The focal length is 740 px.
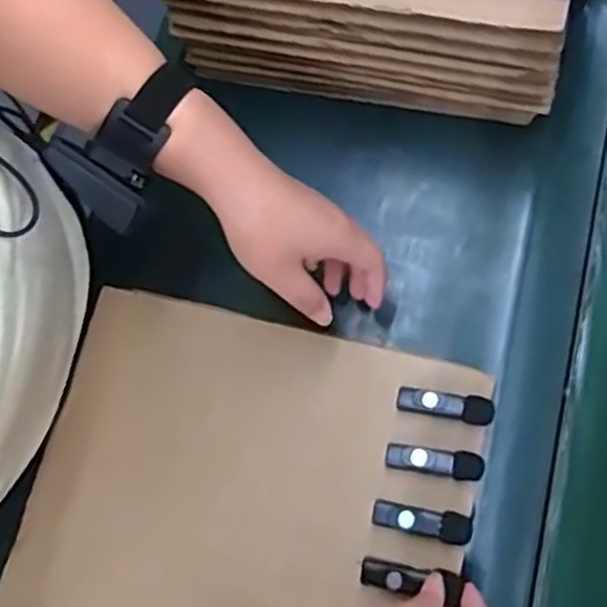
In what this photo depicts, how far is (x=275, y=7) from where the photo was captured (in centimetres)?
48.4

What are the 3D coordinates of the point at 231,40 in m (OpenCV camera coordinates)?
(-0.056, -0.202, 0.551)

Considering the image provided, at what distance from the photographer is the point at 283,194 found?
0.450m

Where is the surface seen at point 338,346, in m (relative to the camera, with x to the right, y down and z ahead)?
(0.026, 0.029, 0.541)

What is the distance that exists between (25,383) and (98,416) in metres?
0.072

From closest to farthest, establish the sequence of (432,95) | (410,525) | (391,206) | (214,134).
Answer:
(214,134)
(410,525)
(432,95)
(391,206)

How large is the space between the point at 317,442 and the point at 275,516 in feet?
0.176

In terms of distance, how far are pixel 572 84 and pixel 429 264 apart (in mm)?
203

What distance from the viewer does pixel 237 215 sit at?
0.448 metres

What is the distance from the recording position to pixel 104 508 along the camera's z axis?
0.542m

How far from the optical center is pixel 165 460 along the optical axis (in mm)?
545

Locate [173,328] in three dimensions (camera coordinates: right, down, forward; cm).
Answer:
(-9.4, 1.6, 56.6)

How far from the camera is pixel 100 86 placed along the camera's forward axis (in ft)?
1.361

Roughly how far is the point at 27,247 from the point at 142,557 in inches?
8.48

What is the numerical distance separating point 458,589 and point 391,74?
354 millimetres

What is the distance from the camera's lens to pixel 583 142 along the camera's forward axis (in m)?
0.583

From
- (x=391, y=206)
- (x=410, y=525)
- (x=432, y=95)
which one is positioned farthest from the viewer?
(x=391, y=206)

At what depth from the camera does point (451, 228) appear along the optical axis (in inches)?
23.28

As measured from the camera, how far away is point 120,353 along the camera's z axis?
1.861ft

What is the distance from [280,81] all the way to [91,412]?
0.295 m

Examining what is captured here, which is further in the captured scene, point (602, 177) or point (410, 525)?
point (602, 177)

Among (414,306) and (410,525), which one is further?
(414,306)

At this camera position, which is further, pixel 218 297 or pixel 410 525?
pixel 218 297
